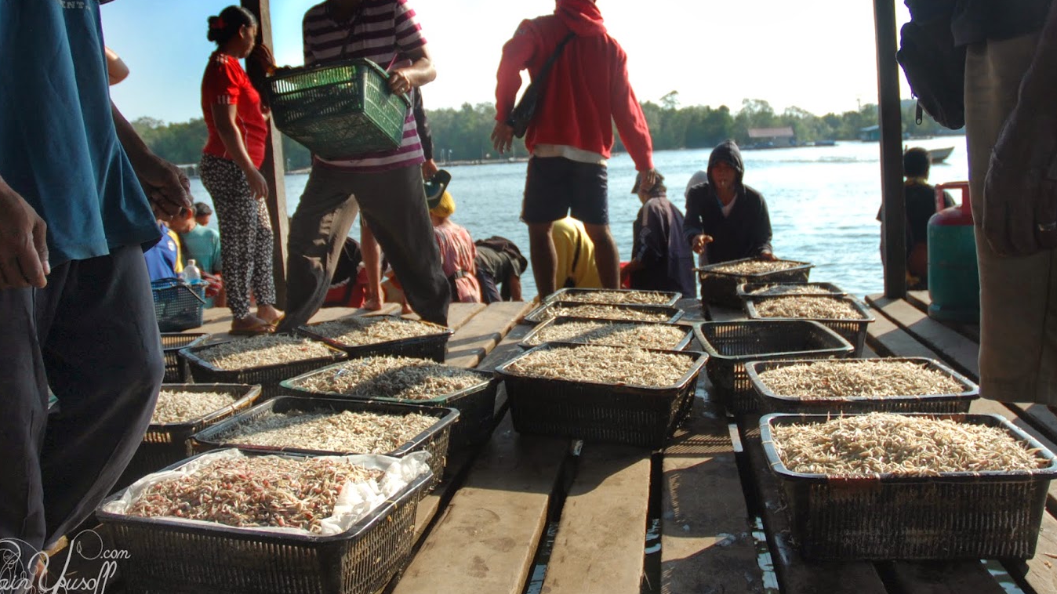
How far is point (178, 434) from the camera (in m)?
2.074
